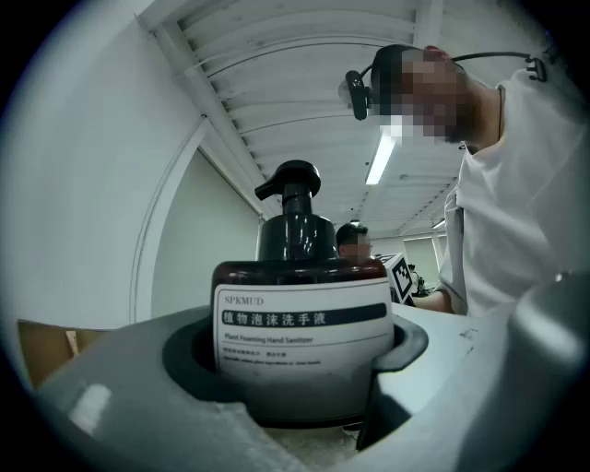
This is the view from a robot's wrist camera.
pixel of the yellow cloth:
No yellow cloth in view.
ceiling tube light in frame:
True.
